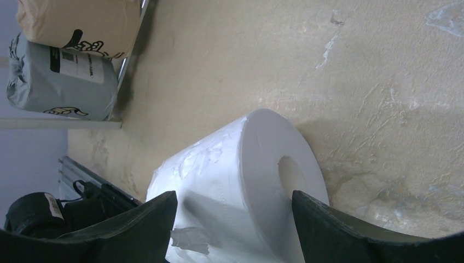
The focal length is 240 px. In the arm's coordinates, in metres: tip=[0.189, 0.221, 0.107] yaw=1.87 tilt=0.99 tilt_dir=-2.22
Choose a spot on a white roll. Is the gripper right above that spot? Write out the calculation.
White roll: at (234, 176)
Where the gripper would land: (232, 193)
Offset right in the image: about 0.017 m
Offset up in the image: about 0.015 m
Image right, in the arm's axes = (cos(yaw), sin(yaw)) = (cos(1.87), sin(1.87)) = (-0.295, 0.956)
Image up, in the arm's axes = (-sin(yaw), cos(yaw)) = (-0.956, -0.295)
Move = offset right * image right + offset up * image up = 0.017 * (-0.295, 0.956) + 0.015 * (-0.956, -0.295) = (-0.019, 0.012) m
Target = tip + move = (0.189, 0.221) + (-0.019, 0.012) = (0.170, 0.233) m
Length of the move = sqrt((-0.019)^2 + 0.012^2) = 0.022 m
Lined up (within 0.02 m)? 0.022 >= 0.02, so no
